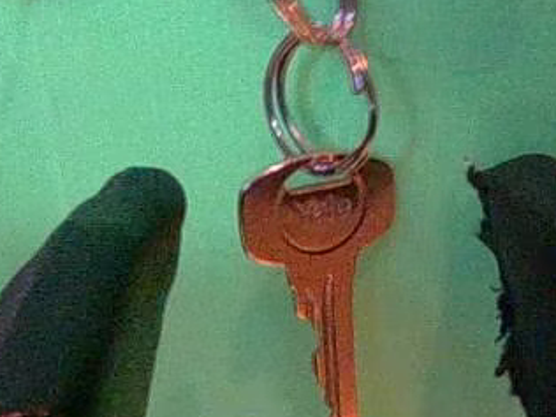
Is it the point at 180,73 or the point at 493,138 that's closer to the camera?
the point at 493,138

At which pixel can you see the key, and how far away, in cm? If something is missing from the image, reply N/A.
321,277, 12.7cm

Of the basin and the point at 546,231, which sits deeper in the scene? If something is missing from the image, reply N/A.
N/A

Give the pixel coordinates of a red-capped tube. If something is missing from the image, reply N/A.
N/A

